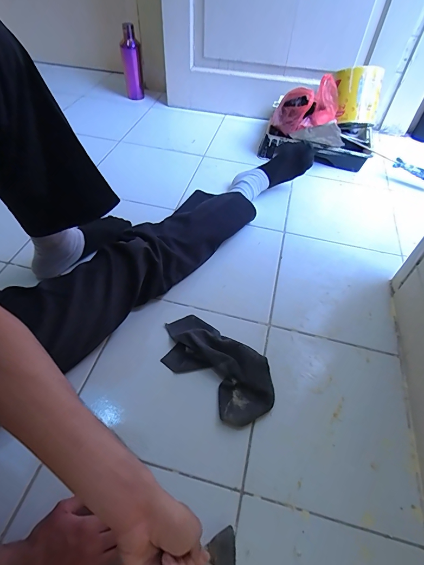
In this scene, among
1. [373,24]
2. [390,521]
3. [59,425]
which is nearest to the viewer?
[59,425]

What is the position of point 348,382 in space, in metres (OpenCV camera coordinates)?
(0.249, 0.183, 0.590)

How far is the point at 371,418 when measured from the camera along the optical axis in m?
0.551

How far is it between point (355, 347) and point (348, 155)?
666 millimetres

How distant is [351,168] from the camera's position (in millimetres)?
1039

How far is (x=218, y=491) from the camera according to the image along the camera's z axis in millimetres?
473

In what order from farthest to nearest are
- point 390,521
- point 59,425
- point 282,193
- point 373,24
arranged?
1. point 373,24
2. point 282,193
3. point 390,521
4. point 59,425

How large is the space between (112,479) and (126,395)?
0.247m

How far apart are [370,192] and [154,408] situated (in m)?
0.854

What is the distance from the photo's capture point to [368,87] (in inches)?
39.79

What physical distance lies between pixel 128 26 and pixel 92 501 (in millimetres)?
1439

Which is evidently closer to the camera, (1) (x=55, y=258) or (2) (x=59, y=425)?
(2) (x=59, y=425)

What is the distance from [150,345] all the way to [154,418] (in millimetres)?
135

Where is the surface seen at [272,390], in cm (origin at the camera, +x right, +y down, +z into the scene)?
(10.6, 18.7, 56.1)

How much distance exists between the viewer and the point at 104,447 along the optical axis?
0.323m

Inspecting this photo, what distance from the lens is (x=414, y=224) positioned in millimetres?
1058

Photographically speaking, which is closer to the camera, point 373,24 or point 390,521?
point 390,521

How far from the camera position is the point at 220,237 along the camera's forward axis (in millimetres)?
757

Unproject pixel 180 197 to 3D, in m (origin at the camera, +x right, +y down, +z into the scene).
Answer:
(-0.109, -0.293, 1.106)

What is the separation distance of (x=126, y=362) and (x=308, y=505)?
0.365 m

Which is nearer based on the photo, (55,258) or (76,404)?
(76,404)

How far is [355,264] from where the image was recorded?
78.9cm

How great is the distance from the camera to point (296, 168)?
91.1 centimetres
